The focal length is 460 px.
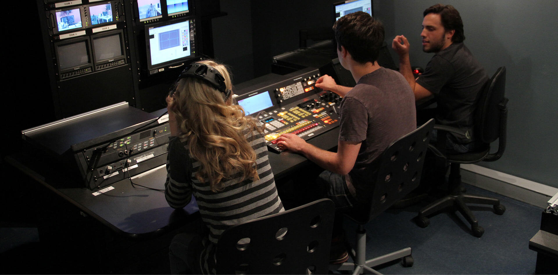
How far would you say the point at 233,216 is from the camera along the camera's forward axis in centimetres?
154

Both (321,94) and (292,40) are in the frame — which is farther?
(292,40)

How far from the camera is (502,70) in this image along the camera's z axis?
2543mm

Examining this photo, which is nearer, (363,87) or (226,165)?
(226,165)

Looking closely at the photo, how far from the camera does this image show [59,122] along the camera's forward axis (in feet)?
7.09

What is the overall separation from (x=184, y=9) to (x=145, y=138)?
220 centimetres

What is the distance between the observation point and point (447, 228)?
2846 mm

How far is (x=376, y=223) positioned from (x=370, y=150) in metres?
1.10

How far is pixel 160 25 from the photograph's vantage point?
367 centimetres

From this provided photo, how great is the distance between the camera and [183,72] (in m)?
1.54

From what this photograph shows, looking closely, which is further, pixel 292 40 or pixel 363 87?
pixel 292 40

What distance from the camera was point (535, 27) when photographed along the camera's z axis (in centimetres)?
285

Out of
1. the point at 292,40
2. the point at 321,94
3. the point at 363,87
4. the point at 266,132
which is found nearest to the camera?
the point at 363,87

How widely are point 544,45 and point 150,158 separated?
2.47m

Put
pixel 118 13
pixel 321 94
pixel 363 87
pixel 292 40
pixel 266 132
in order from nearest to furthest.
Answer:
1. pixel 363 87
2. pixel 266 132
3. pixel 321 94
4. pixel 118 13
5. pixel 292 40

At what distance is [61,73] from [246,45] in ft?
7.44

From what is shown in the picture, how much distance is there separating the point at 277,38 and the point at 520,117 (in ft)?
8.10

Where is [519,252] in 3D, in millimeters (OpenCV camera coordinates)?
(1369, 655, 2594)

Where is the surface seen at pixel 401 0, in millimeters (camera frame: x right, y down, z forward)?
(915, -1022, 3408)

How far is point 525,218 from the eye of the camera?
293cm

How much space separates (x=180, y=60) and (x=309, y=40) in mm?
1202

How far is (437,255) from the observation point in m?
2.60

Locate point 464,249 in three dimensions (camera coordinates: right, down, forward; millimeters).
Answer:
(1081, 648, 2646)
